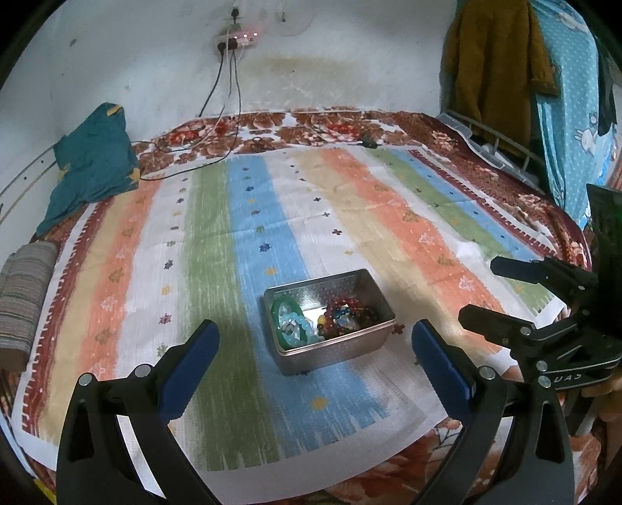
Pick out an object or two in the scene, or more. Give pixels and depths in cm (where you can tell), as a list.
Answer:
- green bangle (280, 310)
- open silver tin (334, 355): 25.9 cm
- rolled striped bolster (24, 299)
- floral blanket (311, 124): 90.0 cm
- teal garment (94, 170)
- wall power strip (241, 39)

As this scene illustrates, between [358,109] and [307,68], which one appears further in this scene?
[358,109]

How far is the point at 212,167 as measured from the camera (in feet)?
2.174

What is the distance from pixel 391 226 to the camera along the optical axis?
48.9cm

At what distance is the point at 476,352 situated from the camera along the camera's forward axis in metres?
0.278

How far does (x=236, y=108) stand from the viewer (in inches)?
34.17

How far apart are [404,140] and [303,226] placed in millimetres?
785

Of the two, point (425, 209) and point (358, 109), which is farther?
point (358, 109)

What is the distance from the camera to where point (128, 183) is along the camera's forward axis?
58.8 cm

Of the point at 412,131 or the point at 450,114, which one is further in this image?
the point at 450,114

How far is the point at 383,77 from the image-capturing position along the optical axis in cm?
92.1

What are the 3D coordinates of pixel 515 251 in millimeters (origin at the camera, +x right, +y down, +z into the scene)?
(519, -13, 460)

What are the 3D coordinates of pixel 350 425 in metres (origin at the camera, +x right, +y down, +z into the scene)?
(0.037, 0.175, 0.200)

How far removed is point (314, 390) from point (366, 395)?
60 millimetres

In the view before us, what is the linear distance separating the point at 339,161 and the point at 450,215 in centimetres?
37.9

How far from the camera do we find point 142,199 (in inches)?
21.03

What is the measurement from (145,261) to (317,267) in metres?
0.331

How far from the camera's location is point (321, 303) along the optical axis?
0.340 metres
